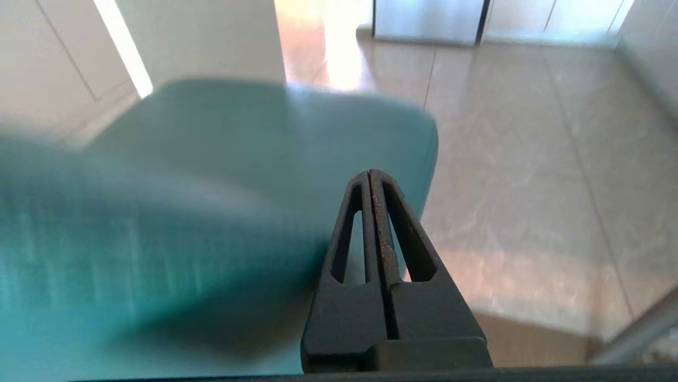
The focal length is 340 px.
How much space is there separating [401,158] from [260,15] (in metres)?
0.883

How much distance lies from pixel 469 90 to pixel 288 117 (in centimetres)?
147.8

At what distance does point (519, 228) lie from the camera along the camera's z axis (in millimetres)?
1030

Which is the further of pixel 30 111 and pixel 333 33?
pixel 333 33

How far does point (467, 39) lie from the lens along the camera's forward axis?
6.261ft

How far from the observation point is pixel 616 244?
38.34 inches

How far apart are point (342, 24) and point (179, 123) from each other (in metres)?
2.169

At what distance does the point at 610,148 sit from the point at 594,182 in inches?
9.05

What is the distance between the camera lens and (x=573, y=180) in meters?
1.159

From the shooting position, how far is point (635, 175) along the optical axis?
1157mm

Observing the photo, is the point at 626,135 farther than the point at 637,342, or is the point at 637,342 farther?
the point at 626,135

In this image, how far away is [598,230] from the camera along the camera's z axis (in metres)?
1.010

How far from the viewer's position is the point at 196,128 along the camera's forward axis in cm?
33.7

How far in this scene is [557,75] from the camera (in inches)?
65.21

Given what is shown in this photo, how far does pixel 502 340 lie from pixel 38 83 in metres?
1.867

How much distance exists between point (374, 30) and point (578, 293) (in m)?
1.723

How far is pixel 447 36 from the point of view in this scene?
192.3cm

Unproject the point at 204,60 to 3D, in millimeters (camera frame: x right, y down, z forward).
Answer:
(-324, -315, 794)

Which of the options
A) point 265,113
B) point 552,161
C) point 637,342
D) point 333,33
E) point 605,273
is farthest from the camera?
point 333,33

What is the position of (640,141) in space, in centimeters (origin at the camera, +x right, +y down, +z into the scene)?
(114.2, -20.1, 128.0)

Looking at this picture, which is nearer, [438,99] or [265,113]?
[265,113]

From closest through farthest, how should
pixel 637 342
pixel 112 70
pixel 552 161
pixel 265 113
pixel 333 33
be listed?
pixel 265 113
pixel 637 342
pixel 552 161
pixel 112 70
pixel 333 33

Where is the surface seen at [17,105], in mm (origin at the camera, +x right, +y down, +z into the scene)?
(-1258, -343, 1293)
